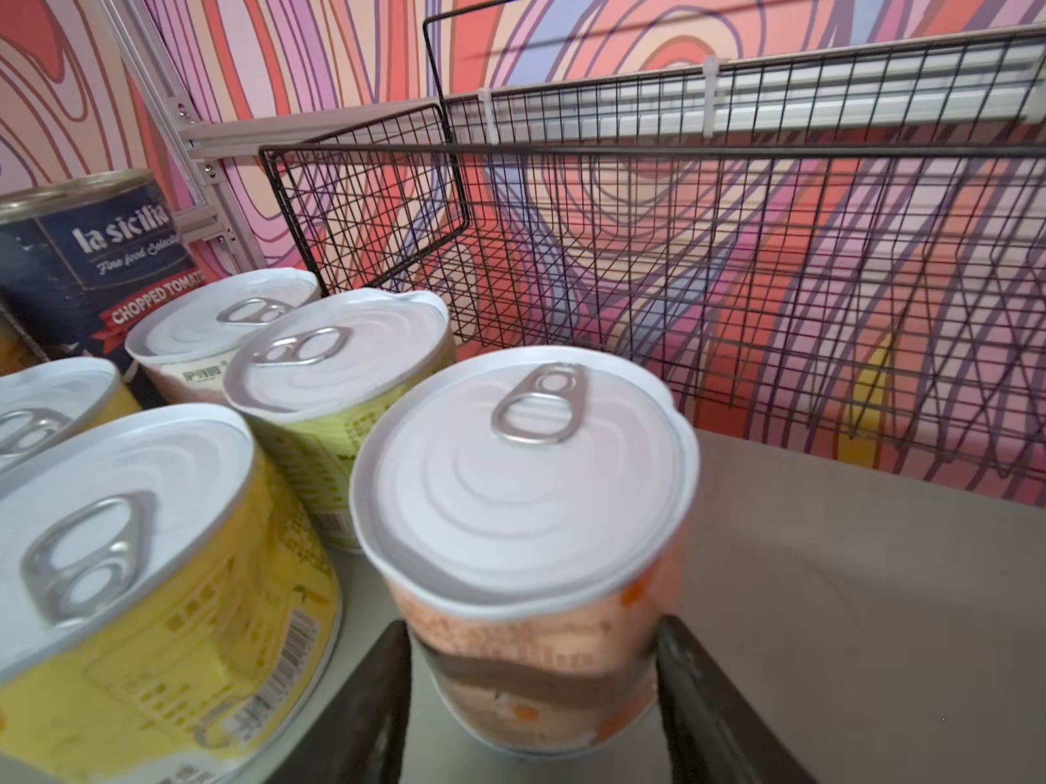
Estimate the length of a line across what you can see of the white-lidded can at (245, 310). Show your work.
True span ≈ 7.5 cm
Endpoints: (154, 383), (298, 269)
Apparent span = √((298 − 154)² + (383 − 269)²) = 184 px
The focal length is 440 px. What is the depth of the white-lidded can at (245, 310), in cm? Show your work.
Depth = focal length × true span ÷ apparent span = 440 × 7.5 ÷ 184 = 17.9 cm
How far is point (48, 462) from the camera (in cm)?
11.9
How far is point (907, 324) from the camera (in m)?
0.29
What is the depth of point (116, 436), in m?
0.13
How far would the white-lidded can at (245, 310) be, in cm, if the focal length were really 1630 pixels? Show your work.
Depth = focal length × true span ÷ apparent span = 1630 × 7.5 ÷ 184 = 66.4 cm
